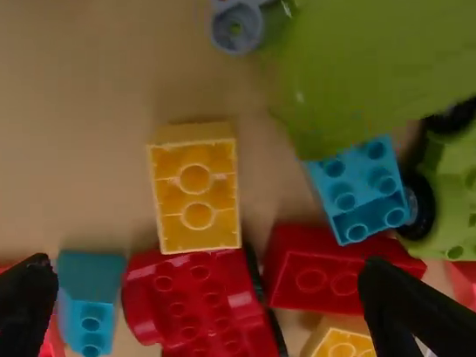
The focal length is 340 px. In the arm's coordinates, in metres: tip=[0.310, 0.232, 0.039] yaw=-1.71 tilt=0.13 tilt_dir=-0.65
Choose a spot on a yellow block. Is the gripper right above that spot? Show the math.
Yellow block: at (195, 188)
Going straight down, the gripper lands at: (199, 203)
Error right in the image ≈ -0.002 m
Error up in the image ≈ 0.007 m
Image right, in the arm's axes = (cos(yaw), sin(yaw)) = (cos(-1.71), sin(-1.71)) = (-0.139, -0.990)
Image up, in the arm's axes = (-sin(yaw), cos(yaw)) = (0.990, -0.139)
Move = error right × image right + error up × image up = -0.002 × (-0.139, -0.990) + 0.007 × (0.990, -0.139) = (0.007, 0.001) m
New position = tip + move = (0.310, 0.232) + (0.007, 0.001) = (0.317, 0.233) m
Length of the move = √(0.007² + 0.001²) = 0.007 m
Lined up (within 0.02 m)? 0.007 < 0.02, so yes
